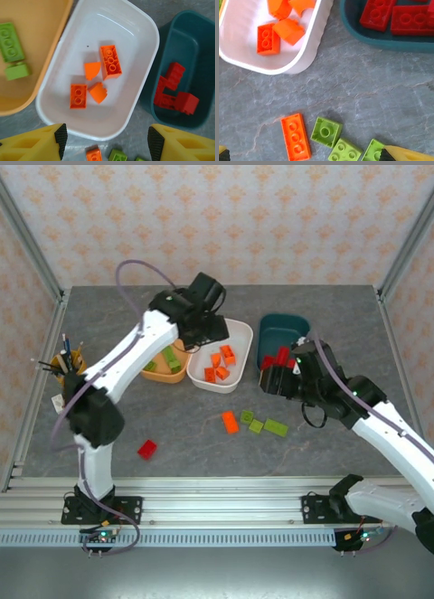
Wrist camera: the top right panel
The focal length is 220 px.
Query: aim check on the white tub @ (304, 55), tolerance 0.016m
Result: no
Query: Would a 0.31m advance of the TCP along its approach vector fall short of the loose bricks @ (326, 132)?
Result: no
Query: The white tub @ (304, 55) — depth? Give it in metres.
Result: 0.287
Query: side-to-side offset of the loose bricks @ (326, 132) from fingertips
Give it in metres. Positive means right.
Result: 0.031
